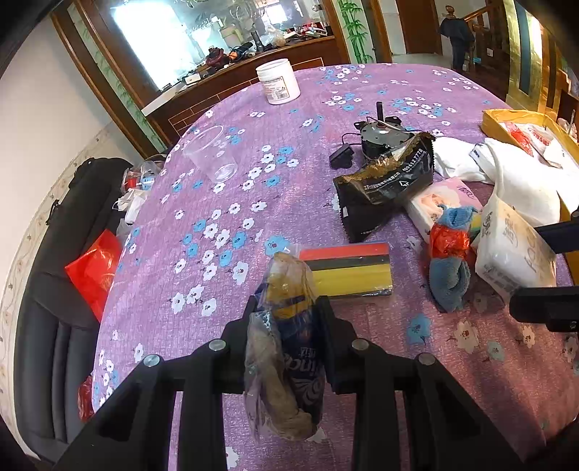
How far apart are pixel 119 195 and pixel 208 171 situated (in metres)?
1.049

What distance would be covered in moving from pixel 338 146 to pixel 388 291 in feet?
0.735

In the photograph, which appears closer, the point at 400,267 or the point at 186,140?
the point at 400,267

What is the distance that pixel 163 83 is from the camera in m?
1.062

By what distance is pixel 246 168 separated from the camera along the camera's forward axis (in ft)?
1.133

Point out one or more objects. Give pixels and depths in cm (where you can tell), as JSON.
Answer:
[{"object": "white jar", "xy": [278, 81], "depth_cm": 41.8}, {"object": "black snack bag", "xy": [387, 184], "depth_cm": 18.0}, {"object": "striped sponge pack", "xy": [349, 270], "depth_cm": 17.6}, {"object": "crumpled plastic-wrapped packet", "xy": [286, 348], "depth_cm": 8.1}, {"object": "blue cloth", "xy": [451, 265], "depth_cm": 13.4}, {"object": "clear cup", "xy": [212, 153]}]

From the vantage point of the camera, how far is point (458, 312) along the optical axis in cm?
13.9

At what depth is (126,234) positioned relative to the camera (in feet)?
2.650

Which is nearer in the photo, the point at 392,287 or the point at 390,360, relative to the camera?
the point at 390,360

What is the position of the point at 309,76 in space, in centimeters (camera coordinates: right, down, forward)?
(6.0, -49.3, 51.7)

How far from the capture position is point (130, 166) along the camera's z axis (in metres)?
1.131

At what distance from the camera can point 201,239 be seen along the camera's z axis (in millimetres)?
285

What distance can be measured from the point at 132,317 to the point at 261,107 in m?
0.536

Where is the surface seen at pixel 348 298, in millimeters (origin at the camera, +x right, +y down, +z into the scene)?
(47, 43, 169)

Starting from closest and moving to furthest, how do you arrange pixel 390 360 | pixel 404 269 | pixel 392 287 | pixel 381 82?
pixel 390 360 < pixel 392 287 < pixel 404 269 < pixel 381 82

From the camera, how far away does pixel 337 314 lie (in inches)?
6.93

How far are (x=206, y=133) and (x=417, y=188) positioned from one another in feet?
1.062

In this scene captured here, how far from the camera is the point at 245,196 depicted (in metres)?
0.305
